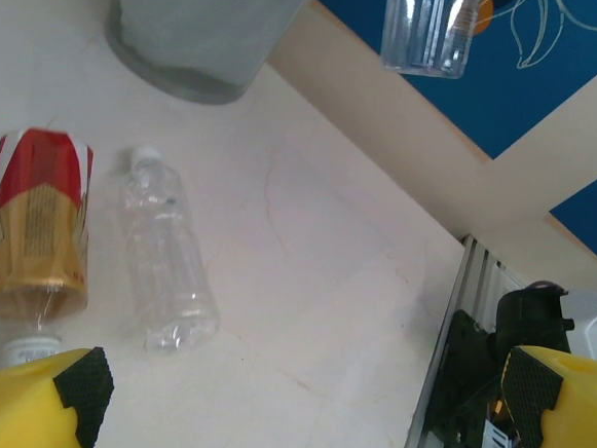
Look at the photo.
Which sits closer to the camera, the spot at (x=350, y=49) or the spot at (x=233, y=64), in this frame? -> That would be the spot at (x=233, y=64).
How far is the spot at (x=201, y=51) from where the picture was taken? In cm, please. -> Depth: 48.5 cm.
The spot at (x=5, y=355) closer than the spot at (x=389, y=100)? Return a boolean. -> true
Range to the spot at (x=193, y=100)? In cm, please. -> Maybe 54.0 cm.
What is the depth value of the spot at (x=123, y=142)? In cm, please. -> Estimated at 43.8 cm.
